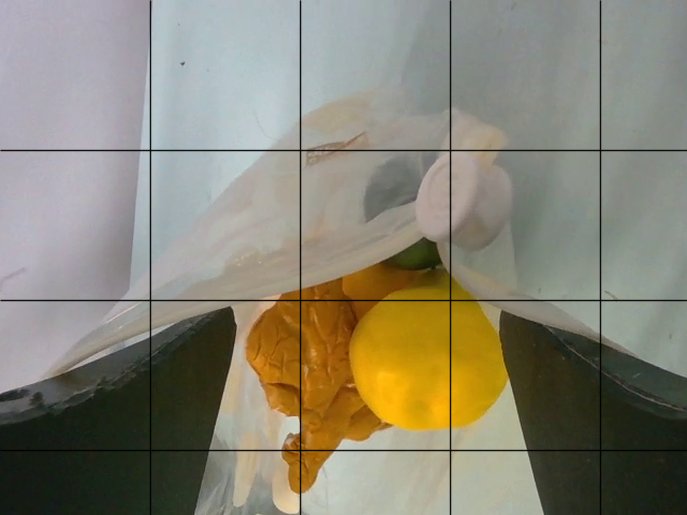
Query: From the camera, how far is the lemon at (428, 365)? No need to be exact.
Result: 199 mm.
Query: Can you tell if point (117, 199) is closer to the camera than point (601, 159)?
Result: No.
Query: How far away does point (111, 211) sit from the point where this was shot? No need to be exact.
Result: 618 mm.
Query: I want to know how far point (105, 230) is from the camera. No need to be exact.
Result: 618 mm.
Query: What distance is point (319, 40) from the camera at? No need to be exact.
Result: 361 mm.
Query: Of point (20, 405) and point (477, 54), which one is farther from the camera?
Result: Point (477, 54).
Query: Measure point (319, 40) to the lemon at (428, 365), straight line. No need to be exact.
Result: 276 mm.
